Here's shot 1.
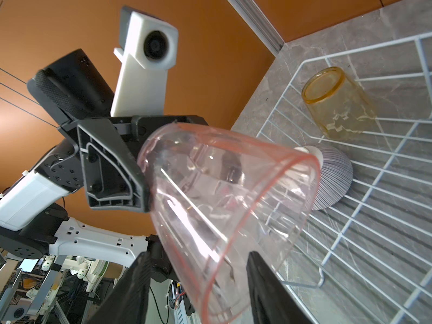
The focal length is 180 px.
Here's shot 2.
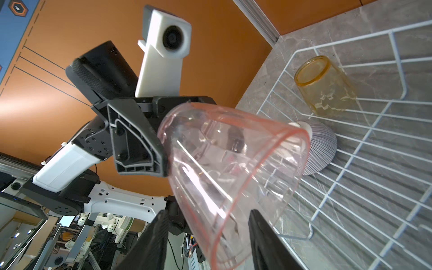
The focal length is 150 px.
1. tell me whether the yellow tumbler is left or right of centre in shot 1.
right
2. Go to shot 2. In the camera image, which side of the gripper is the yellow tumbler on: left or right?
right
